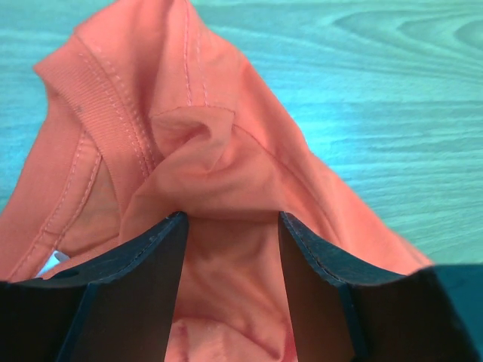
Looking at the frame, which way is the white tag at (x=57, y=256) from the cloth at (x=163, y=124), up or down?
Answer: Down.
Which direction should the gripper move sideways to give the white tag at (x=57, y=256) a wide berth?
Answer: Right.
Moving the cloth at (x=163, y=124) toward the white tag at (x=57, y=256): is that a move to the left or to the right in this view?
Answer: Left.
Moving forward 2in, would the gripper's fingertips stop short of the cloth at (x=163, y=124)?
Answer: No.
